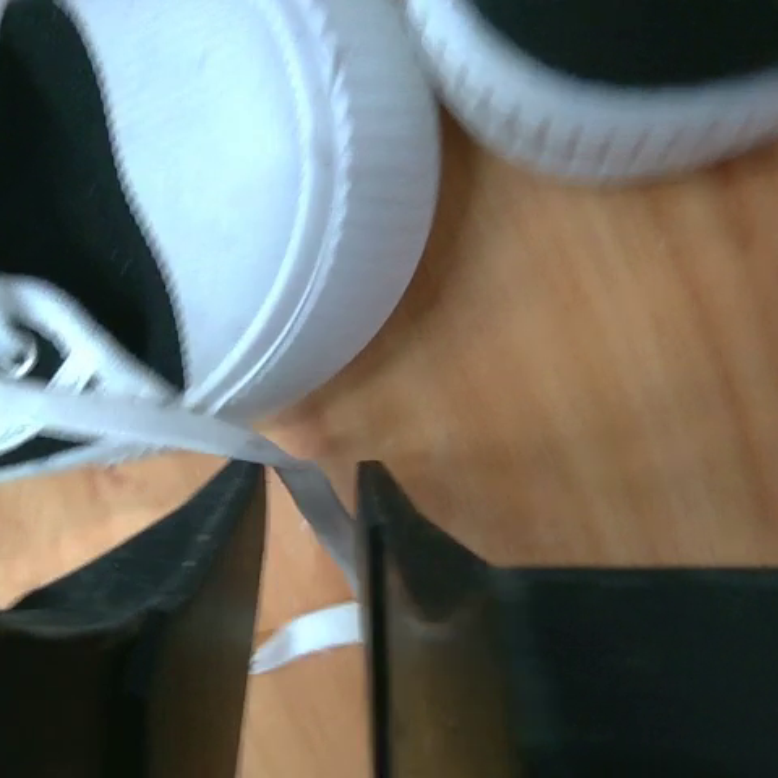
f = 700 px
1. Which way is the shoe at x=608, y=89 from the gripper, left or right?
right
2. How far away from the viewer does the shoe at x=608, y=89 sit?
85 mm
